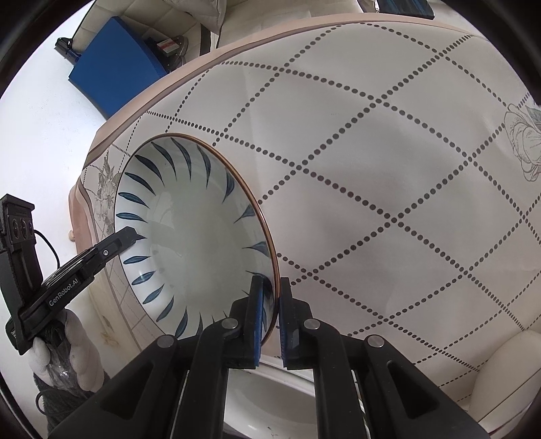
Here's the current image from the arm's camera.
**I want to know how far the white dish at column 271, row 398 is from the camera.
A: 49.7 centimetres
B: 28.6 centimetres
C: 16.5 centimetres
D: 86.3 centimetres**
C

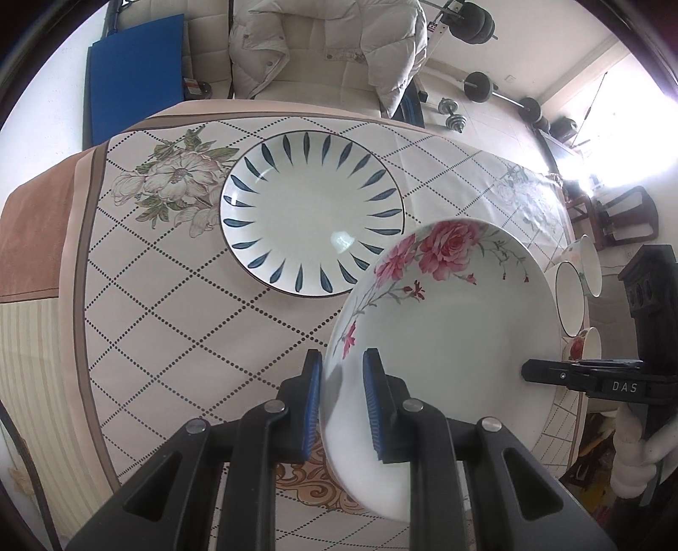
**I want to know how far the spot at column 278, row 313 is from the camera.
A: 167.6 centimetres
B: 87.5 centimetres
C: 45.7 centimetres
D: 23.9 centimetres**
D

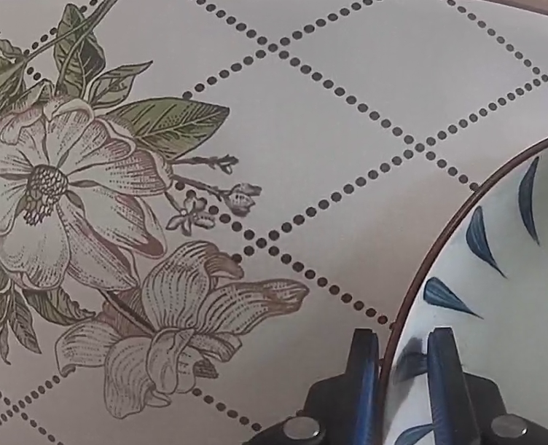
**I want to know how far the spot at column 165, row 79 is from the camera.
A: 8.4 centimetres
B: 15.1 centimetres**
B

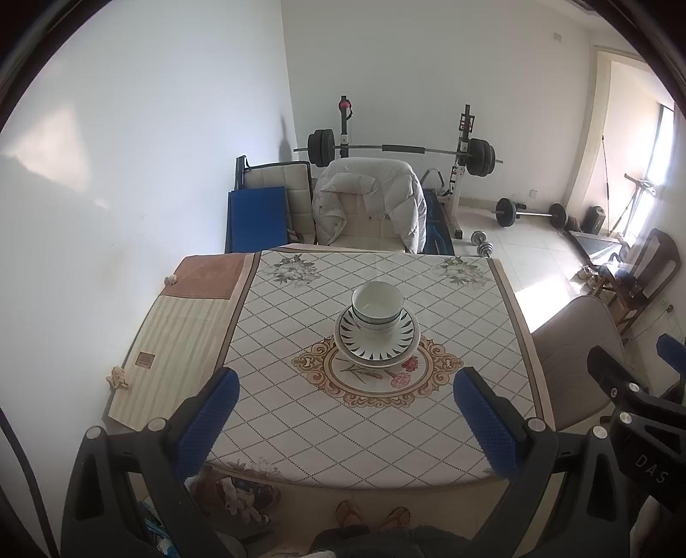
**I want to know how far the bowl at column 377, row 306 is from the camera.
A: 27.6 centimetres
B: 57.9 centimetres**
B

